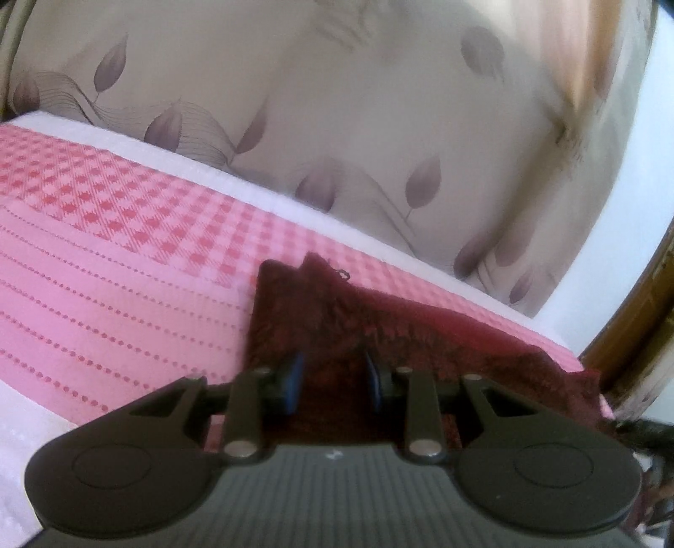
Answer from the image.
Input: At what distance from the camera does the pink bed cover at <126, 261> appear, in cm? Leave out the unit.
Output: 18.0
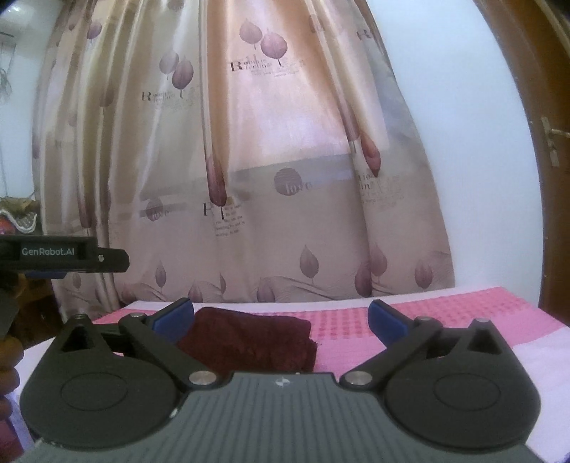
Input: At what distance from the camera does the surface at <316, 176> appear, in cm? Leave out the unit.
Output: 67.7
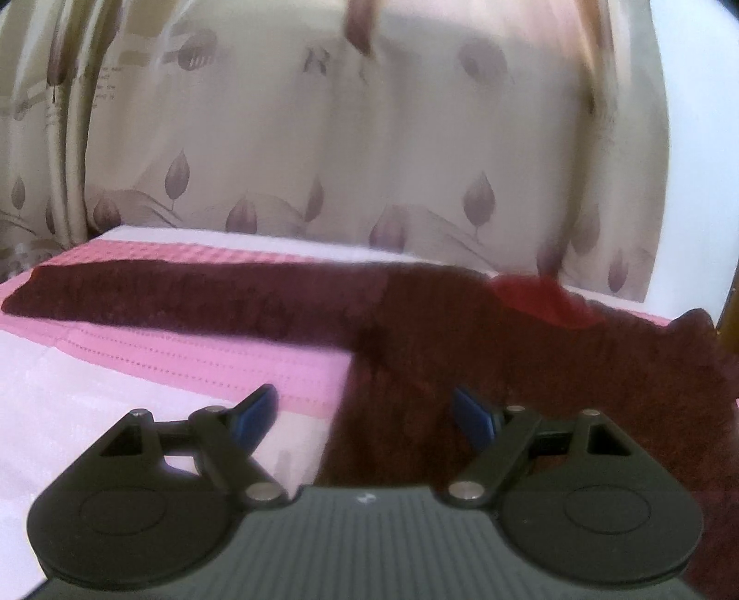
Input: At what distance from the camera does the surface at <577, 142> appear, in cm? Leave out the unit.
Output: 42.3
